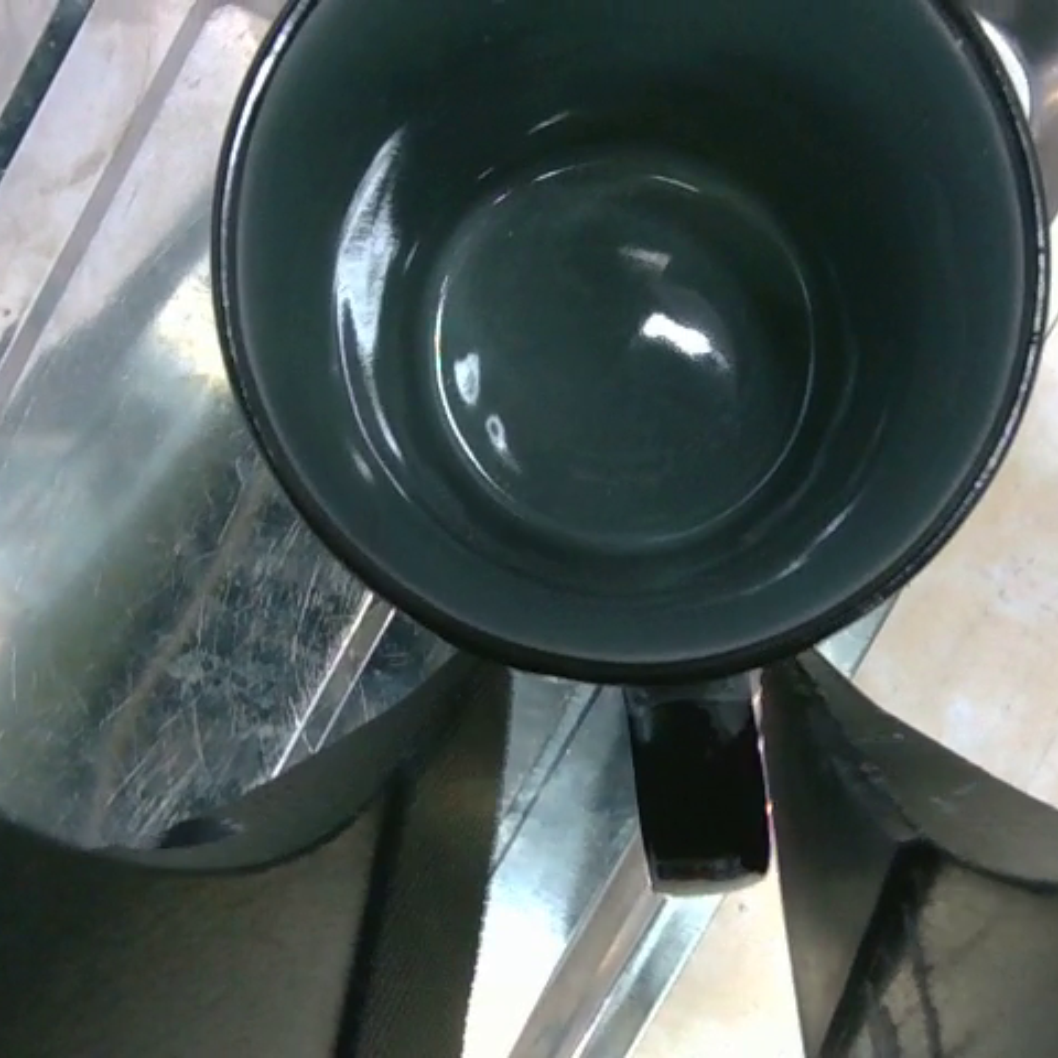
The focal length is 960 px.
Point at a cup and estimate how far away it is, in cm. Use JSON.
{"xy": [629, 241], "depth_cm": 13.6}
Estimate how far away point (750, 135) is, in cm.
12.5
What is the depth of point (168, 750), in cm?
19.1
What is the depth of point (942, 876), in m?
0.067
